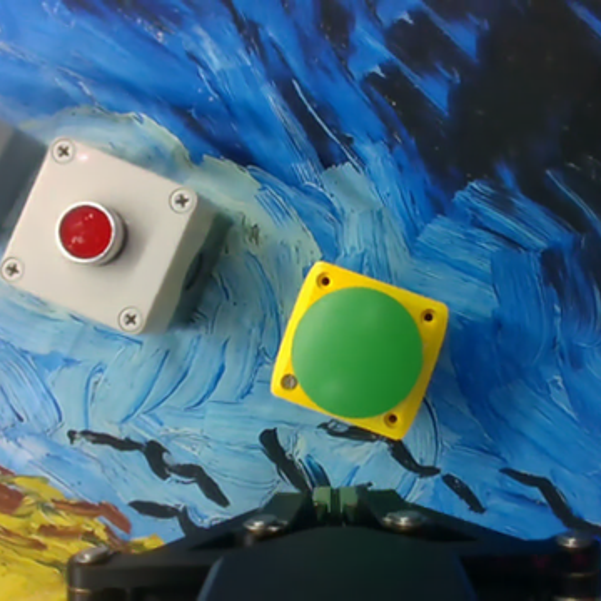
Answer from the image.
Looking at the picture, what's the actual width of the green cap at pixel <356, 343>? (Unit: mm) Roughly is fine. Use a full sentence.
The real-world width of the green cap at pixel <356, 343> is close to 58 mm.
